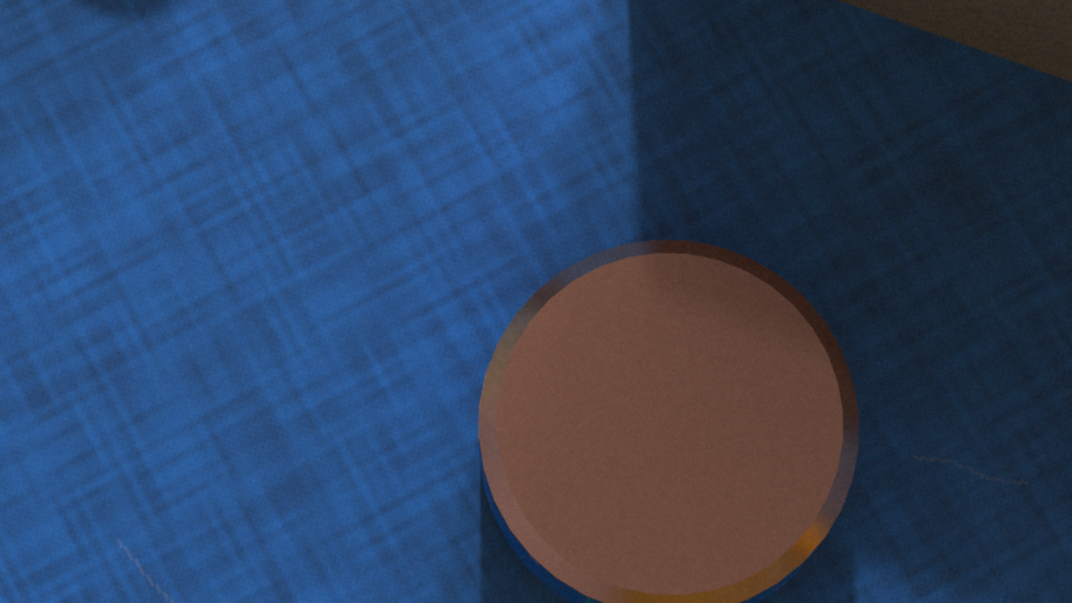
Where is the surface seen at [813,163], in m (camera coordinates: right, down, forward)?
(0.066, -0.033, 0.713)

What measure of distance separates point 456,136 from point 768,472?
11.7 cm

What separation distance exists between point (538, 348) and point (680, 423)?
3.6 centimetres

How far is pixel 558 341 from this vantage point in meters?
0.667

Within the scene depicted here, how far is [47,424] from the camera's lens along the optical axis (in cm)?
69.8

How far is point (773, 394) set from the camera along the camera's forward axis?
2.183 ft

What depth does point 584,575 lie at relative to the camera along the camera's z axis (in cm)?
65.7

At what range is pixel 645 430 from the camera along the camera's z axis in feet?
2.176

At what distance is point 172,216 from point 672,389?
131mm

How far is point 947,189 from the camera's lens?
71.2cm

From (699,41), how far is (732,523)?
126 mm

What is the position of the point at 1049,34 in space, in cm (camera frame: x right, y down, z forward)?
(11.9, -6.2, 69.3)

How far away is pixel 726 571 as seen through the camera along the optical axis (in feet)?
2.155

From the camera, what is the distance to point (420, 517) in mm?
694

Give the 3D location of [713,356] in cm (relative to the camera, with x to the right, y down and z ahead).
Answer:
(4.0, 1.2, 66.7)

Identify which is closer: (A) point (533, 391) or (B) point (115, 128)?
(A) point (533, 391)

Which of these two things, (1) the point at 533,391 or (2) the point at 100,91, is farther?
(2) the point at 100,91

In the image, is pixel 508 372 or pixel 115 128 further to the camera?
pixel 115 128

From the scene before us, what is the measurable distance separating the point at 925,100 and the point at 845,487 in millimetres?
106

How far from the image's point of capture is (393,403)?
70.0cm
